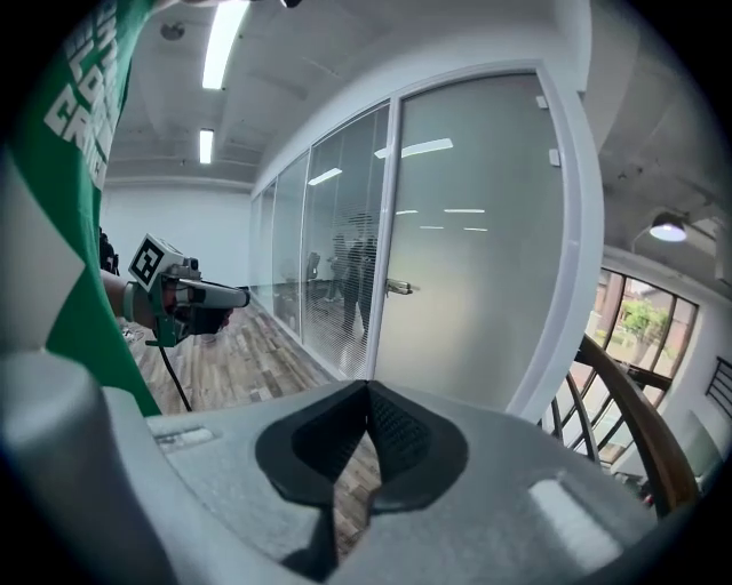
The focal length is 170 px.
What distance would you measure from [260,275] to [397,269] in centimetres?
301.0

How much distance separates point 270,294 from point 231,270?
7.053 feet

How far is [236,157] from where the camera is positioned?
2637 mm

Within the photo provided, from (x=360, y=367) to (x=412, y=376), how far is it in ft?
1.46

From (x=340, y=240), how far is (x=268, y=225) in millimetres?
1938

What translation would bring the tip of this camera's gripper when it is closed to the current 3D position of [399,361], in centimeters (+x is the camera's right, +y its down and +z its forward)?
(19.6, 36.9, 93.2)

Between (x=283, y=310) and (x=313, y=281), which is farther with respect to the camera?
(x=283, y=310)

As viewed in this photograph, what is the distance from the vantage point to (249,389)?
3.854 feet

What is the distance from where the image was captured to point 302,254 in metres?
1.67

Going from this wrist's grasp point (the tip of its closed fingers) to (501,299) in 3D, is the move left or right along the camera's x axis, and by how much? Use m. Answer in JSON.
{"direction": "right", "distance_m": 0.560}

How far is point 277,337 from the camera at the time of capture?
2.08m

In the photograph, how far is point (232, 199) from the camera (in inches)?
125.36

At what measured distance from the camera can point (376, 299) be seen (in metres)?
1.07

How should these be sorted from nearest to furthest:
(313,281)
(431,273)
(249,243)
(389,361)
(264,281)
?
(431,273), (389,361), (313,281), (264,281), (249,243)

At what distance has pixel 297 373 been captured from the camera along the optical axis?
149.6cm

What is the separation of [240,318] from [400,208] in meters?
2.90

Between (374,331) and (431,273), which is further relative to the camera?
(374,331)

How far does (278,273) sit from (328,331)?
1318 mm

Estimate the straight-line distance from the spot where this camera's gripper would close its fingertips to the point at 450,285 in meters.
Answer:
0.79

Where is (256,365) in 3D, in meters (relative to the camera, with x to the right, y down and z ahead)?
(-1.131, 0.708, 1.489)

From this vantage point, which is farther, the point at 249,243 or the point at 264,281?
the point at 249,243

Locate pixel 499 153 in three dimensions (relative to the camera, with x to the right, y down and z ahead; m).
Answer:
(0.561, -0.612, 0.518)

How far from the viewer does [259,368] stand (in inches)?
56.85

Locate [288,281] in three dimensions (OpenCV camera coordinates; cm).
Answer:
(-98.9, -15.9, 200.3)

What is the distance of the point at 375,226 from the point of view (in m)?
1.01

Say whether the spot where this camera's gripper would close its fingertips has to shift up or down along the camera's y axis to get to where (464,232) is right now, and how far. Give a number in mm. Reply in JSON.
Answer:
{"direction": "up", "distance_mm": 334}

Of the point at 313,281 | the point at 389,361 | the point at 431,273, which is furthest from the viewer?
the point at 313,281
